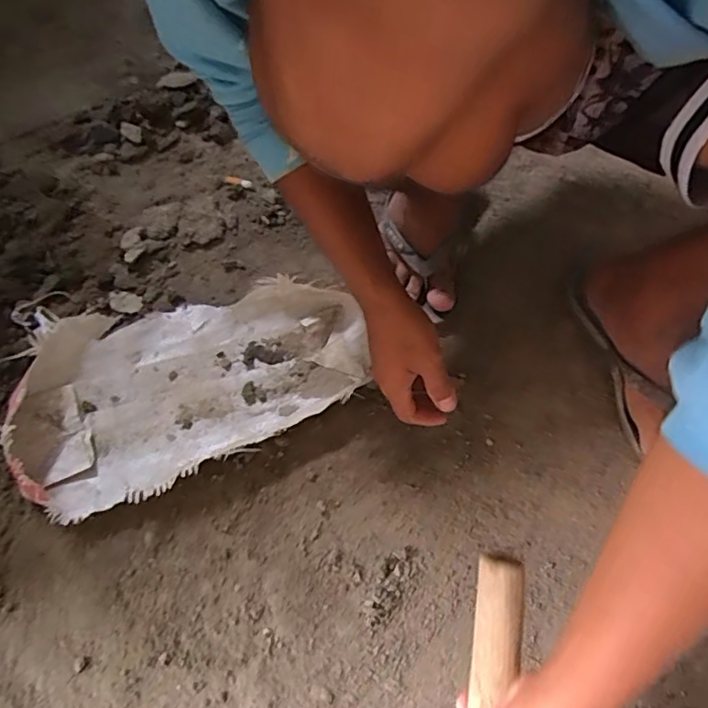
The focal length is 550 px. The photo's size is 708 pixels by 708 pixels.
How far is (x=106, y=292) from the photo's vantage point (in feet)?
2.139

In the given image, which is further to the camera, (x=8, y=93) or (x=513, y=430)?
(x=8, y=93)

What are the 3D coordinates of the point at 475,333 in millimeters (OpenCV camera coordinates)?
(150, -24, 680)

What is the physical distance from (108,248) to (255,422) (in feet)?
0.971

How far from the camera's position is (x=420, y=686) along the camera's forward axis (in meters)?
0.505

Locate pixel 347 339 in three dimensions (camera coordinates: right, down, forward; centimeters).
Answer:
(-0.8, -1.6, 64.2)

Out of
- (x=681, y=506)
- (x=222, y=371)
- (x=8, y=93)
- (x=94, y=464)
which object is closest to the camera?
(x=681, y=506)

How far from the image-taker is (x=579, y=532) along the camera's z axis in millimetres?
577

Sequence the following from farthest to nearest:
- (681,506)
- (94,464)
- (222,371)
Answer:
(222,371)
(94,464)
(681,506)

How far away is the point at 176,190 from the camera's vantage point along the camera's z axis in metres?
0.746

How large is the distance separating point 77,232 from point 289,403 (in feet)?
1.159

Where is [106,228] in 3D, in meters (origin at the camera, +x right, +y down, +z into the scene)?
(-0.316, -0.159, 0.704)

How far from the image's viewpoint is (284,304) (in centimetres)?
65.2

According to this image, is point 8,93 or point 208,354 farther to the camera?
point 8,93

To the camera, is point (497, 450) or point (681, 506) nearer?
point (681, 506)

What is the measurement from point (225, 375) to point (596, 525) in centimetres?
43.9

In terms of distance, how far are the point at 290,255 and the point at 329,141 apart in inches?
18.09

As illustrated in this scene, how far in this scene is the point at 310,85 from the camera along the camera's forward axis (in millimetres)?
224

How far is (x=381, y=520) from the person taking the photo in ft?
1.854

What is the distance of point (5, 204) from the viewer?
26.85 inches

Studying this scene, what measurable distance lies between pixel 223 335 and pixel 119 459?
6.99 inches

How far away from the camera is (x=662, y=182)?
77.7cm

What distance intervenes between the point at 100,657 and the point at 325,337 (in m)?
0.396
